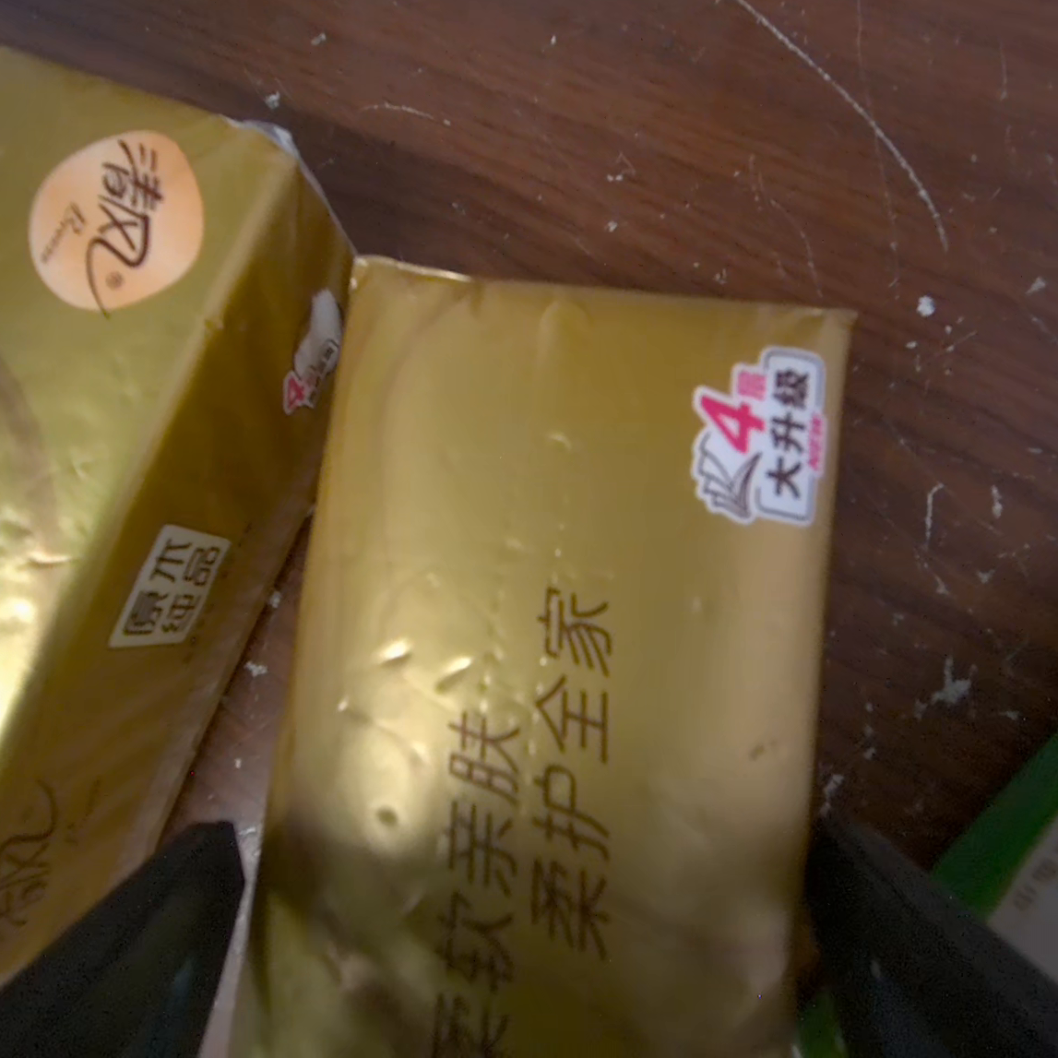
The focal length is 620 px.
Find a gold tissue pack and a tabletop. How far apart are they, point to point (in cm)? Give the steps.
Gold tissue pack: at (551, 574), depth ≈ 9.0 cm
Tabletop: at (1021, 191), depth ≈ 17.1 cm
Gap in the image plane ≈ 16.4 cm
Depth gap = 17.1 − 9.0 = 8.1 cm
Total distance = √(gap in the image plane² + depth gap²) = √(16.4² + 8.1²) = 18.3 cm
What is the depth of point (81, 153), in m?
0.114
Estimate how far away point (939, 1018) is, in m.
0.068
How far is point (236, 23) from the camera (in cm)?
21.9
